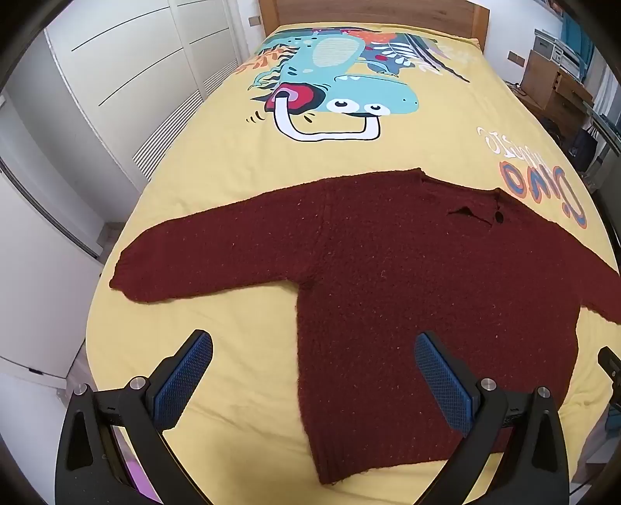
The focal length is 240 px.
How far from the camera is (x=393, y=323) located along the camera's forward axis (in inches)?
11.14

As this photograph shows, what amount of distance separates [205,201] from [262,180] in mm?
122

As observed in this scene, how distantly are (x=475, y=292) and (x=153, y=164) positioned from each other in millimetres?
1184

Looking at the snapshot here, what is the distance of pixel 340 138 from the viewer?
17.83 inches

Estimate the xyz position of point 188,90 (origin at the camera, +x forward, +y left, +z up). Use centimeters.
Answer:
(90.3, 66.7, 91.4)

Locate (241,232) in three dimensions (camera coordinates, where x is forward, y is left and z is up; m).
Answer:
(0.359, 0.111, 0.045)

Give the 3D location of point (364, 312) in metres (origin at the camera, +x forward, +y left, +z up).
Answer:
(0.292, -0.064, -0.064)

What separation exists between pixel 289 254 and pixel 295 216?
6.5 centimetres

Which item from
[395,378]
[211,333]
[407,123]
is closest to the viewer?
[395,378]

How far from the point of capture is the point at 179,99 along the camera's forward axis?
863mm

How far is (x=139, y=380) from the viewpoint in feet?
0.20

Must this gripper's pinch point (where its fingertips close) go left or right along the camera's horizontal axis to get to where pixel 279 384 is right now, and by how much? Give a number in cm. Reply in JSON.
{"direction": "left", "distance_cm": 4.3}

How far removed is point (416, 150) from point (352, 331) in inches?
14.88

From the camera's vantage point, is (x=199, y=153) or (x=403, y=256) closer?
(x=403, y=256)

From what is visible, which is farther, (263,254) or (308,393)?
(263,254)

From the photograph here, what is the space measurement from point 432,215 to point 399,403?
275 millimetres

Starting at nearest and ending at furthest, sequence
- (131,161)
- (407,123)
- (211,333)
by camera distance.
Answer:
1. (211,333)
2. (407,123)
3. (131,161)

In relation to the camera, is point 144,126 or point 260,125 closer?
point 260,125

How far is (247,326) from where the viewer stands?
0.30 m

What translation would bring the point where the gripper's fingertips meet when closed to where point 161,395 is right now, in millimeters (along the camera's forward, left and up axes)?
(-71, 51, -10)

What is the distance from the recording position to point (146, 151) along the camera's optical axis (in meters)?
0.78

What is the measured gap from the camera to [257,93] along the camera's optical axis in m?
0.62

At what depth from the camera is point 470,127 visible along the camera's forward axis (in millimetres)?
462

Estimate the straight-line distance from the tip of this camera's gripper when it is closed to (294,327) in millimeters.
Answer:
177

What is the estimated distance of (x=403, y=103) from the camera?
51.8cm

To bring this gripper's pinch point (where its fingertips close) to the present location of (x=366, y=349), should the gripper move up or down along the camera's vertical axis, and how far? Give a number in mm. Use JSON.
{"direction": "down", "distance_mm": 73}

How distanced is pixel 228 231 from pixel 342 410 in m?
0.31
